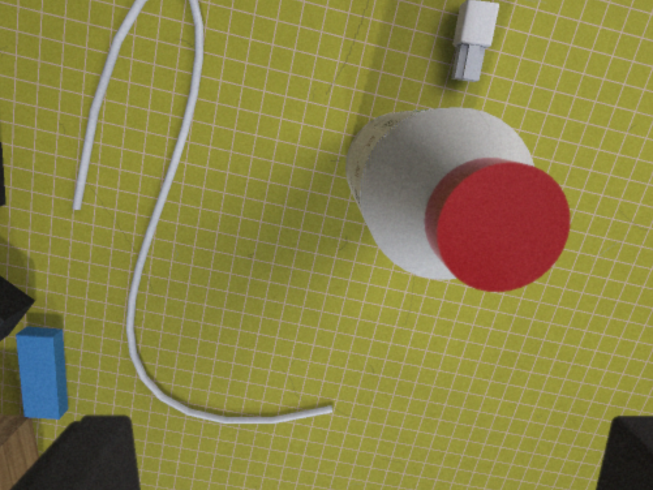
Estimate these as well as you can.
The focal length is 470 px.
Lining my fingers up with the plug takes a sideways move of 6cm right.
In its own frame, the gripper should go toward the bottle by 2cm right and 4cm up.
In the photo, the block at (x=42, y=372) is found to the left of the gripper.
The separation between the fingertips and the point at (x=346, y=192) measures 18cm.
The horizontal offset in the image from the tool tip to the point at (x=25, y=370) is 17cm left.
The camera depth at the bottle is 10cm.
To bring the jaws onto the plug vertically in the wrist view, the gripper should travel 9cm up.
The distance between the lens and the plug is 21cm.
